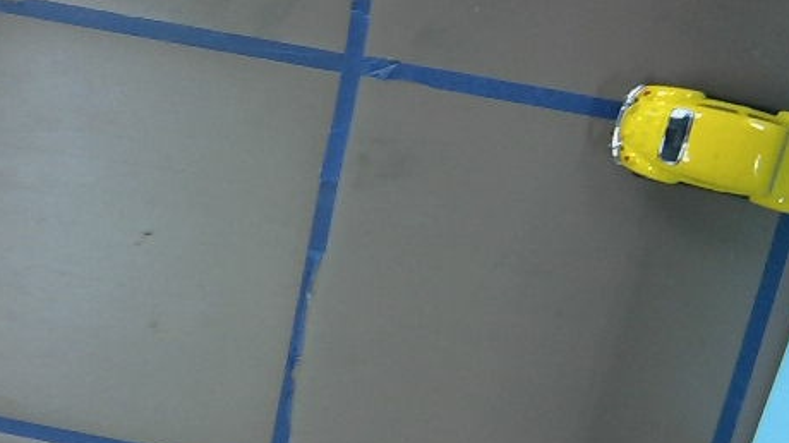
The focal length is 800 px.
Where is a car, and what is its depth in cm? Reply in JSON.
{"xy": [676, 134], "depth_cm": 37.9}
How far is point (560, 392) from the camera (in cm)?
44.0
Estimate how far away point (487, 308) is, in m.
0.434
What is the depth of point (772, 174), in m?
0.374
